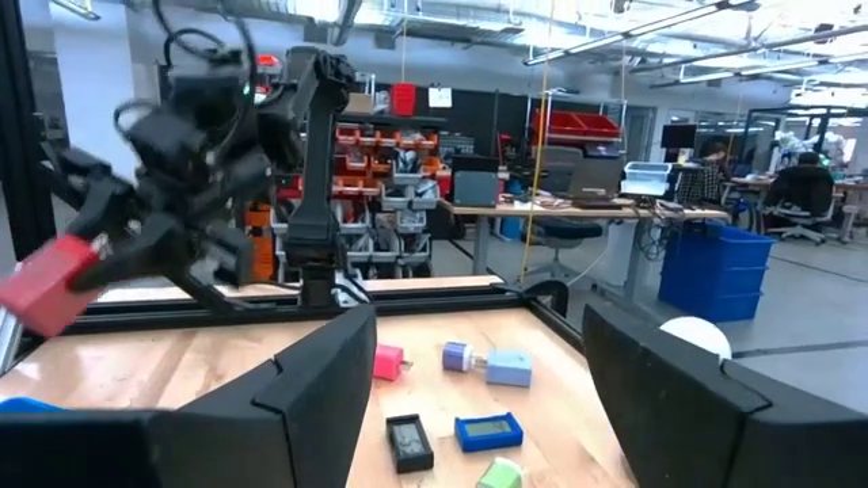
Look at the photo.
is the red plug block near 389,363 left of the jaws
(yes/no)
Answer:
Yes.
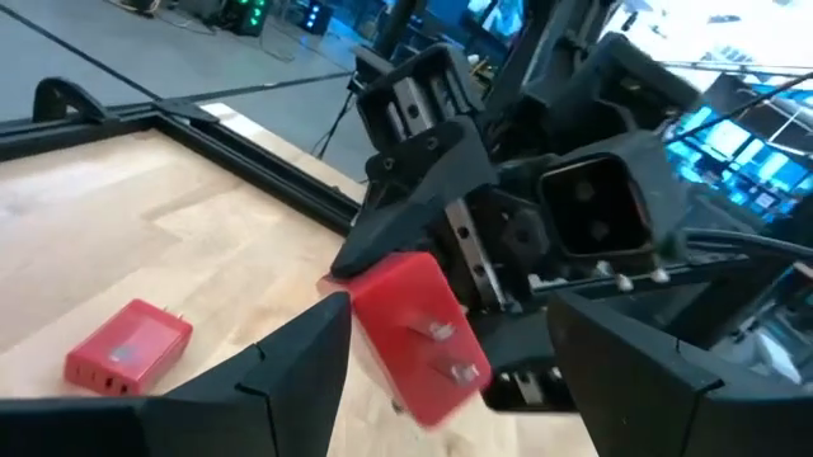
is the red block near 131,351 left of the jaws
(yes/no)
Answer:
Yes.
